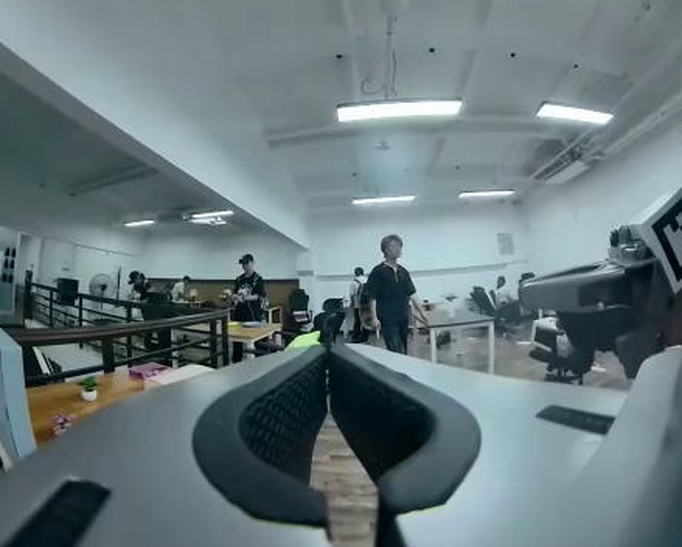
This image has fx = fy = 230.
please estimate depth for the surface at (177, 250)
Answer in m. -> Approximately 5.196 metres.
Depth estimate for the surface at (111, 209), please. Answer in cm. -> Its depth is about 429.1 centimetres.
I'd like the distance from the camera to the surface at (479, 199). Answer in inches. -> The depth is 212.4 inches.
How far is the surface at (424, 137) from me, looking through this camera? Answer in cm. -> 330.8 centimetres, roughly.
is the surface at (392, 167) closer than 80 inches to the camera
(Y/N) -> N
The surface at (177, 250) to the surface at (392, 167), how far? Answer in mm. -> Best guess: 5531 millimetres.
